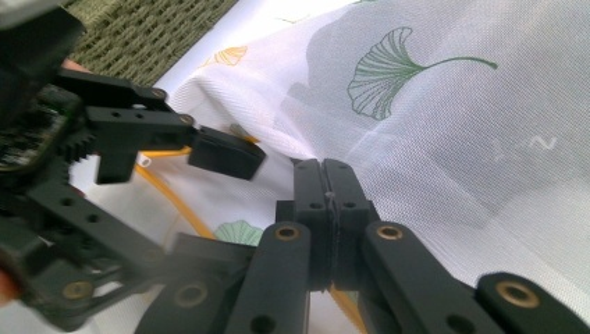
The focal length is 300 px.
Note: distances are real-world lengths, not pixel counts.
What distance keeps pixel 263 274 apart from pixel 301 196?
31mm

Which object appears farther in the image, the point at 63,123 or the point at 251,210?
the point at 251,210

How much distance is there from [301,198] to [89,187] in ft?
0.81

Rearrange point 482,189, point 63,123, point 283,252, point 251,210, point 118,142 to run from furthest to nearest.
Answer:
point 251,210 > point 482,189 > point 118,142 > point 63,123 > point 283,252

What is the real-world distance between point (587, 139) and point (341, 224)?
0.557 ft

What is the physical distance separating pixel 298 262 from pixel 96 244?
77 mm

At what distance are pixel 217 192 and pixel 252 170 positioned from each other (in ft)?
0.16

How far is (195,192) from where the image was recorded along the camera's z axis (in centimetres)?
22.1

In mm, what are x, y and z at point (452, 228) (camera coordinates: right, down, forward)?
(87, 34, 166)

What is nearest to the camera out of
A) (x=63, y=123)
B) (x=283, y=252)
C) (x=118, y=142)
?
(x=283, y=252)

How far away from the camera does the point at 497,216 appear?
0.537 feet

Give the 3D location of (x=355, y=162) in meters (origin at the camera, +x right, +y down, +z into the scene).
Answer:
(0.036, -0.003, 0.179)

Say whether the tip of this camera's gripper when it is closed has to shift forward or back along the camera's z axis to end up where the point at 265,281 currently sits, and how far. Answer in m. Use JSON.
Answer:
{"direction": "back", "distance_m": 0.057}

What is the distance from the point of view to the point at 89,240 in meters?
0.10

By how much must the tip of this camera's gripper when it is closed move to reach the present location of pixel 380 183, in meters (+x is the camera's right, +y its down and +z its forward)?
(0.040, 0.003, 0.060)

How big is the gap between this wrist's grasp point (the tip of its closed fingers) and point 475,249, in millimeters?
106

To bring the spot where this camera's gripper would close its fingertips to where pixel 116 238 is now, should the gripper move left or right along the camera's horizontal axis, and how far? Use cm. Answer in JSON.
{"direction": "left", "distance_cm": 6.9}

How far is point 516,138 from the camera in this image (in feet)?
0.56

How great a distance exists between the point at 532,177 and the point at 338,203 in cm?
14.8

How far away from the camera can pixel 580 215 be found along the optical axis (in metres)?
0.15

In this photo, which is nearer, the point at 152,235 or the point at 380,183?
the point at 380,183

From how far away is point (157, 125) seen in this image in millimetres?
151

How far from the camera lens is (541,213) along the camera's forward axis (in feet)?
0.52

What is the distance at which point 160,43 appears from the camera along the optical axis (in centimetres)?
28.6

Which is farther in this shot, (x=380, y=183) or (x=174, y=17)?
(x=174, y=17)

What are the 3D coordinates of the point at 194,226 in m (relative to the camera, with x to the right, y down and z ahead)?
(-0.070, 0.042, 0.212)

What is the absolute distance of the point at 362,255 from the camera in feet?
0.25
